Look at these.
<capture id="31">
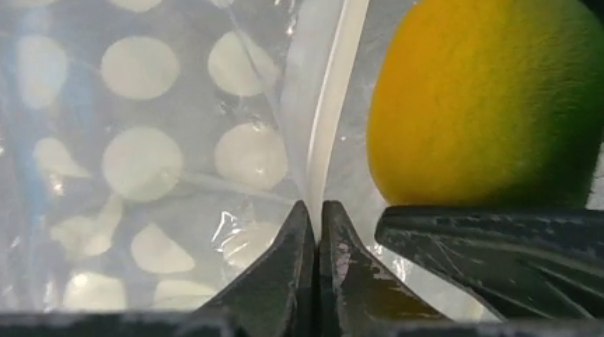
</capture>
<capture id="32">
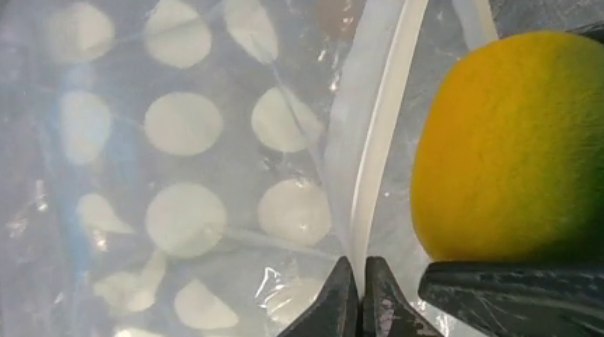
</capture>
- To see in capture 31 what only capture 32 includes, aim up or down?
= up
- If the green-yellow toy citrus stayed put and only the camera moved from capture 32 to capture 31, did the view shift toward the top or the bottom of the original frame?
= the bottom
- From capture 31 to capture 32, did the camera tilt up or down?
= up
